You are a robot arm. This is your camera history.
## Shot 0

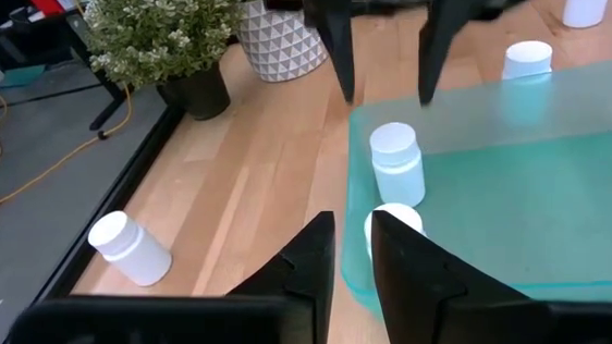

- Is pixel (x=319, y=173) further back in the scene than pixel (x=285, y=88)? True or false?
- False
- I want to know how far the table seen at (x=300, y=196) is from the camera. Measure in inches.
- 14.3 in
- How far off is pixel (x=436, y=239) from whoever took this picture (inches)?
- 11.1 in
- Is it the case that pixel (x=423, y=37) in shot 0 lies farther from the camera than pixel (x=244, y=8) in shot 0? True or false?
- False
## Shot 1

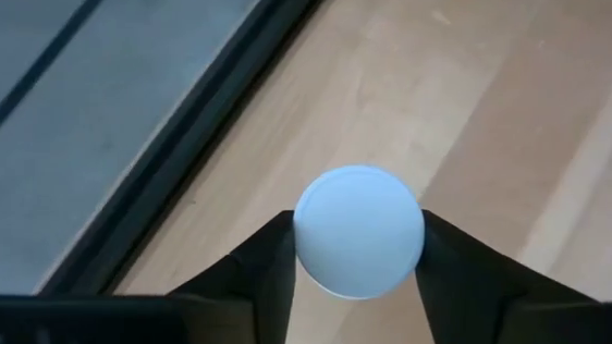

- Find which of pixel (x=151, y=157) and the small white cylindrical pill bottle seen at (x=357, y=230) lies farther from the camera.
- Pixel (x=151, y=157)
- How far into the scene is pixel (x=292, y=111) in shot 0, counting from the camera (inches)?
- 19.1 in
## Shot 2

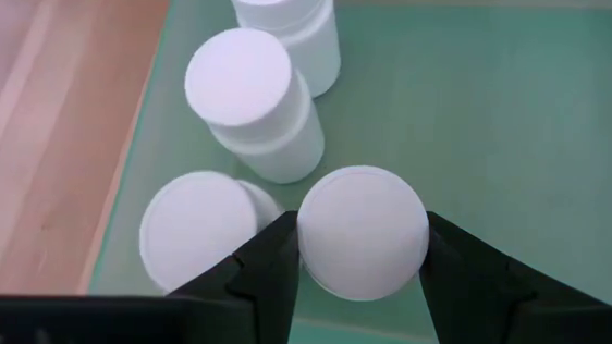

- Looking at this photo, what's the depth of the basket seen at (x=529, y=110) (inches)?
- 6.6 in
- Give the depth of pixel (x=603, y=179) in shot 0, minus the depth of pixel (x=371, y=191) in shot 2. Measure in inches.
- 7.0 in
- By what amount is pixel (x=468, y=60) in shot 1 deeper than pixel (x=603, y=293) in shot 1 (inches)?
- 1.3 in
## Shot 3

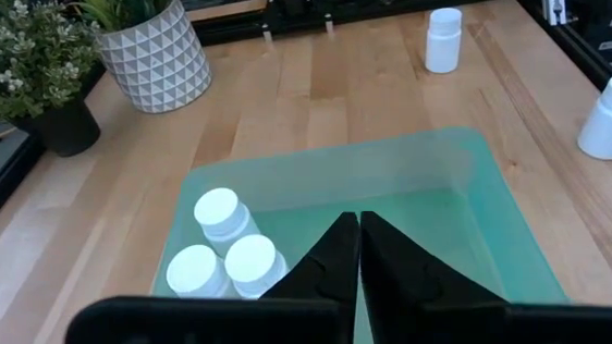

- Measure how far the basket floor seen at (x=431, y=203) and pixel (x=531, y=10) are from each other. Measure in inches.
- 16.6 in
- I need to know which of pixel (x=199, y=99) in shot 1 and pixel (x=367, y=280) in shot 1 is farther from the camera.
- Pixel (x=199, y=99) in shot 1
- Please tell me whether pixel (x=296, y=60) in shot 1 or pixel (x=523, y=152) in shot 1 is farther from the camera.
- Pixel (x=296, y=60) in shot 1
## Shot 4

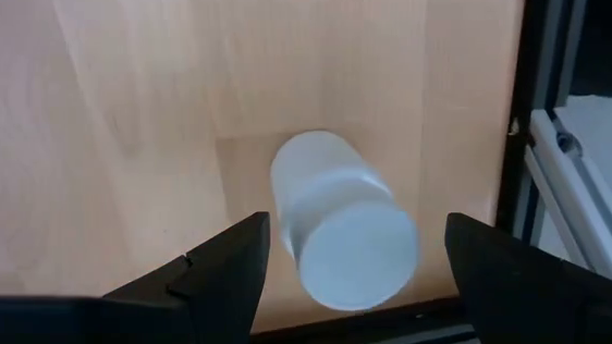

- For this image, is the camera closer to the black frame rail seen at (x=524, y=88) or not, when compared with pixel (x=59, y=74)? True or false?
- False
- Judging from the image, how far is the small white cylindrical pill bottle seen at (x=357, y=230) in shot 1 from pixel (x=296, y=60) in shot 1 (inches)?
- 4.7 in
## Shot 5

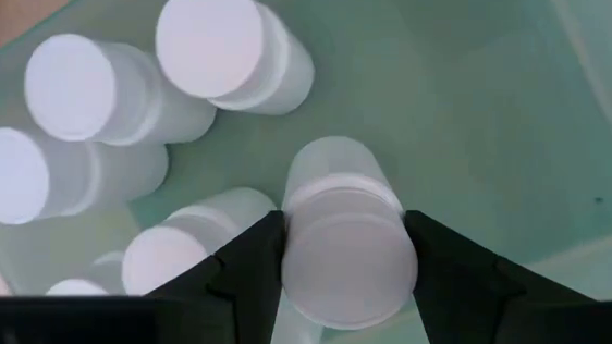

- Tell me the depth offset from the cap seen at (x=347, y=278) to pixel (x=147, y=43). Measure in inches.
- 3.9 in
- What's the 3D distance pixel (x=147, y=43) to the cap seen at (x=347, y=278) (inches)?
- 6.6 in
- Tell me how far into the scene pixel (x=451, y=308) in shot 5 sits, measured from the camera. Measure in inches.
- 2.9 in
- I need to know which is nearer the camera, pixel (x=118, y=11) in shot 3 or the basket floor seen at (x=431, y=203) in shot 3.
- The basket floor seen at (x=431, y=203) in shot 3
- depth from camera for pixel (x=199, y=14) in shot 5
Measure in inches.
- 4.1 in
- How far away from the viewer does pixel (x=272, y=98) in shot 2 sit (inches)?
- 4.3 in
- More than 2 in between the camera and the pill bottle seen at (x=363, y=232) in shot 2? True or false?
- True
